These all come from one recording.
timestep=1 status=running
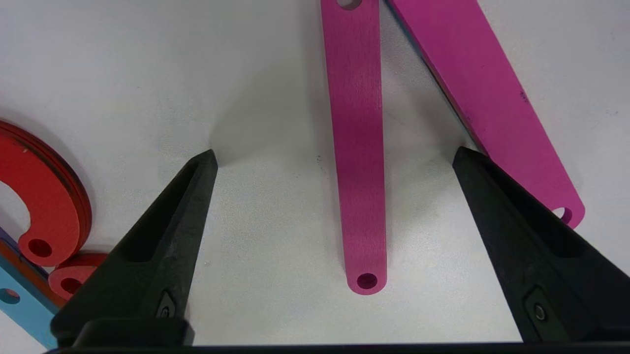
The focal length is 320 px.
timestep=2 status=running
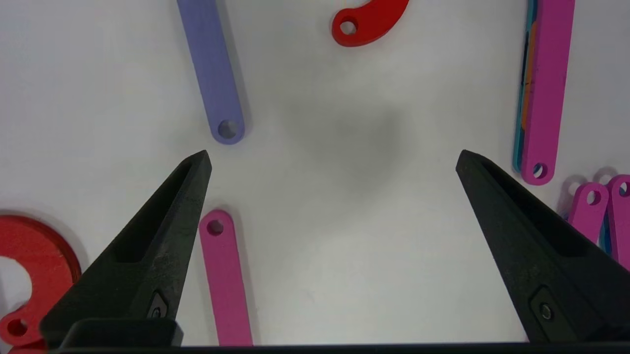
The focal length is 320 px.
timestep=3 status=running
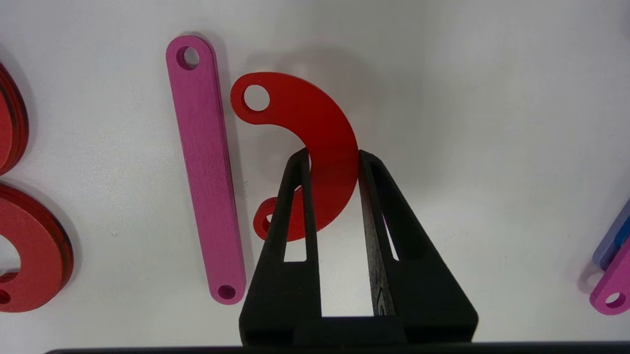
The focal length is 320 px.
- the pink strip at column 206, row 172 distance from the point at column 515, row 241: 0.154 m
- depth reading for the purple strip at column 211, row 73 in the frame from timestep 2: 0.166 m
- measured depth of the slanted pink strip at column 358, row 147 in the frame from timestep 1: 0.115 m
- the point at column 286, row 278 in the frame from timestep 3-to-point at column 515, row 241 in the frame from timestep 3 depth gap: 0.082 m
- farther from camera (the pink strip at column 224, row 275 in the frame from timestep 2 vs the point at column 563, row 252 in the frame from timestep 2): the pink strip at column 224, row 275 in the frame from timestep 2
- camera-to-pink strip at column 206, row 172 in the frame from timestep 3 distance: 0.143 m
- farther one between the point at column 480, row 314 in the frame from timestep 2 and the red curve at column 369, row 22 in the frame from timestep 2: the point at column 480, row 314 in the frame from timestep 2
